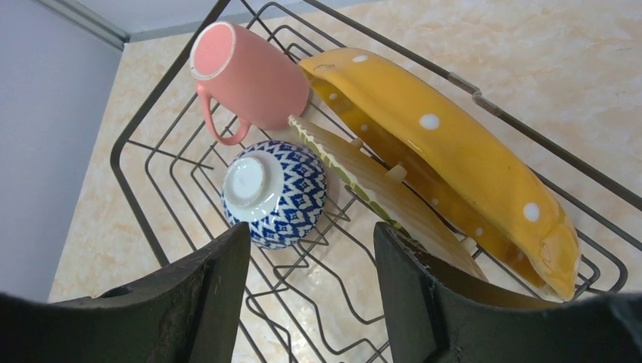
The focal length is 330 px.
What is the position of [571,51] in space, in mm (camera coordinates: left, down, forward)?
(-215, -113, 277)

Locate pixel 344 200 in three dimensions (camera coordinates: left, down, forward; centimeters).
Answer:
(-2.4, 1.7, 34.0)

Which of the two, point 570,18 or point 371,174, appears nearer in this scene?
point 371,174

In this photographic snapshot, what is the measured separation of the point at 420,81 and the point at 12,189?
689 millimetres

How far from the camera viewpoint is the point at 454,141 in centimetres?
11.7

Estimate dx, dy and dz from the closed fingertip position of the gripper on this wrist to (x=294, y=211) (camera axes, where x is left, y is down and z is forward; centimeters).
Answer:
(2.1, 0.5, 14.9)

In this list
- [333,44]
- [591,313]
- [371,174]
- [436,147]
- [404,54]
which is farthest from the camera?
[333,44]

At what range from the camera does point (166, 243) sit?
0.448 metres

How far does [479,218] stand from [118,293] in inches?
9.53

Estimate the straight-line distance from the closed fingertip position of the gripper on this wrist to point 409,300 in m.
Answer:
0.063

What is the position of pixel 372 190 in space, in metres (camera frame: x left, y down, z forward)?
(-0.022, 0.003, 0.142)

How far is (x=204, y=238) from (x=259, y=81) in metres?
0.221

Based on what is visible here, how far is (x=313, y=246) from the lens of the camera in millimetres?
344

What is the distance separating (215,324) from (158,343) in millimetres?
36

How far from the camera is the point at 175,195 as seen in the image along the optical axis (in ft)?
1.507

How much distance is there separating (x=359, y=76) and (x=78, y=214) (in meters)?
0.615

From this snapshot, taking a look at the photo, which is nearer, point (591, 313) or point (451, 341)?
point (591, 313)

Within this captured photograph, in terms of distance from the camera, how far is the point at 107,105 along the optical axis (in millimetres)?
594

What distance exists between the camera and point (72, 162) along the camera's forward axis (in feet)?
1.990

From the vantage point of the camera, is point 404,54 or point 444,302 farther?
point 404,54

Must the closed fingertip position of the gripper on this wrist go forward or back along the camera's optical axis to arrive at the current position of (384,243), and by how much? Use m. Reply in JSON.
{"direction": "back", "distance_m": 0.021}

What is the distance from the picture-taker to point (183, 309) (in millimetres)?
73

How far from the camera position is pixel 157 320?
0.061 m

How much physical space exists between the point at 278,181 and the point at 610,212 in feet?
0.860

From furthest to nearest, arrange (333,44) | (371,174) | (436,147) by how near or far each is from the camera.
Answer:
(333,44) > (371,174) > (436,147)

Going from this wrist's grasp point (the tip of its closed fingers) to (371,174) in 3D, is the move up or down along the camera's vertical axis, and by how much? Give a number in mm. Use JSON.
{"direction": "up", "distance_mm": 25}

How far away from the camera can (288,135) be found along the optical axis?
1.278ft
